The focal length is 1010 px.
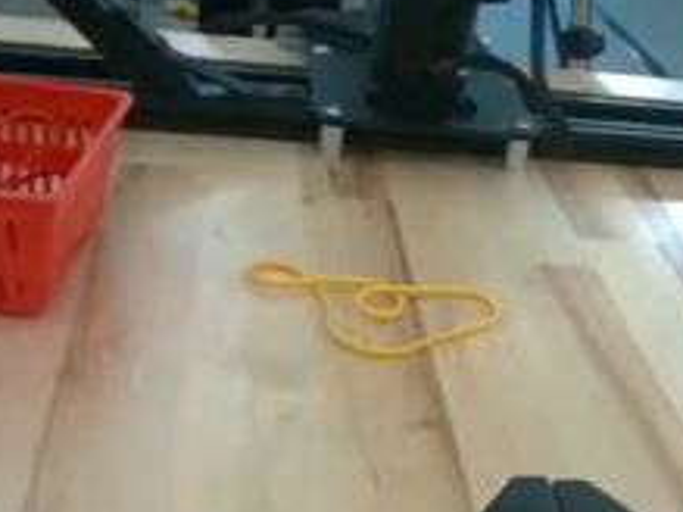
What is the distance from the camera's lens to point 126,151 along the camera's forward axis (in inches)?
21.80

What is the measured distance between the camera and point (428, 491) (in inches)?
12.96

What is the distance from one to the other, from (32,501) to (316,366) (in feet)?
0.386

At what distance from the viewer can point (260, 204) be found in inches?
20.15

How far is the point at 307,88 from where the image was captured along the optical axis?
599 millimetres

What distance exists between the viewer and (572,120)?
0.621 meters

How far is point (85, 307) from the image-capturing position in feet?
1.352

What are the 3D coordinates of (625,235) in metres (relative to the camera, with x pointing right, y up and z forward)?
(0.150, 0.011, 0.521)

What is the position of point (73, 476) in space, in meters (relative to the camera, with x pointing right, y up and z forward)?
(-0.083, -0.069, 0.324)

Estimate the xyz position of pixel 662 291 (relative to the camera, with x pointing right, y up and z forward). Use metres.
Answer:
(0.153, -0.017, 0.468)

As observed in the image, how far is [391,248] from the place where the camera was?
0.481 metres

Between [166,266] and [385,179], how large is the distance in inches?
6.05

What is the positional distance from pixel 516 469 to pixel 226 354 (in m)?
0.120

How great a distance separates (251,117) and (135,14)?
7.9cm

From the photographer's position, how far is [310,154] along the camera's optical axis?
1.888 ft

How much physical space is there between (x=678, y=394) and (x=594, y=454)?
0.062m

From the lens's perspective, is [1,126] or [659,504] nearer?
[659,504]

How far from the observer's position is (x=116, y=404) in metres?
0.358

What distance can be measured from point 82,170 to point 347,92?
0.760ft
